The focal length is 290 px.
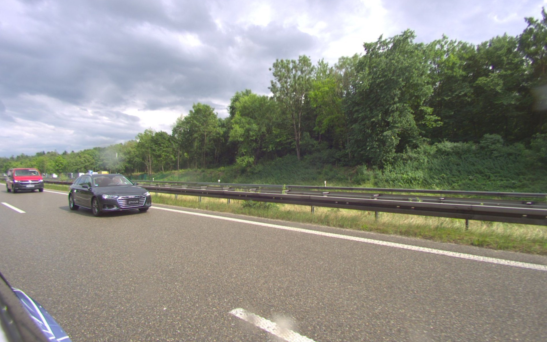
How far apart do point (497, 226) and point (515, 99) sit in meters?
33.3

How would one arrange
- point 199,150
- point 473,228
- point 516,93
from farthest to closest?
point 199,150 > point 516,93 > point 473,228

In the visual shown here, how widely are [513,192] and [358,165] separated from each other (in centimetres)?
1733

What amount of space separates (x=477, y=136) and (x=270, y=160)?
2878 cm

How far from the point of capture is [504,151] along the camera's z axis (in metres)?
27.5

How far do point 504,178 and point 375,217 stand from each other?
2467cm

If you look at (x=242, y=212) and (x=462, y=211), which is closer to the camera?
(x=462, y=211)

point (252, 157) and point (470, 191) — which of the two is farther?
point (252, 157)

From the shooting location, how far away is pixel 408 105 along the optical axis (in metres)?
34.1

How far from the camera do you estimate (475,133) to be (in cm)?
3874

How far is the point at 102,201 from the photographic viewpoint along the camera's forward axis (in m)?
10.4

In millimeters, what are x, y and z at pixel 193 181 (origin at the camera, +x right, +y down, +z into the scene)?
(-14821, 1900, 53259)

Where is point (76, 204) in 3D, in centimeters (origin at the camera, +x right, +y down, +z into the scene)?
(-793, 129, 1146)

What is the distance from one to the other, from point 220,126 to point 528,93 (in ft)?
201

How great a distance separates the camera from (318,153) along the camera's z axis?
42.1 metres

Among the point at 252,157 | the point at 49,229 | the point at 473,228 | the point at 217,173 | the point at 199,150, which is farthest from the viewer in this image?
the point at 199,150

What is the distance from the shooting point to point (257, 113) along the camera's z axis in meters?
46.4

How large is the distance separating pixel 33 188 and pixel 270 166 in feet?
98.8

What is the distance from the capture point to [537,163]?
24.6m

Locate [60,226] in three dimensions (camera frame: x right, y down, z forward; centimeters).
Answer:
(-614, 154, 824)

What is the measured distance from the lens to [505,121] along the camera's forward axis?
34.8 metres

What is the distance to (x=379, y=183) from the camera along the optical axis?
103 feet

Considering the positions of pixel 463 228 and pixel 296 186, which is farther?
pixel 296 186
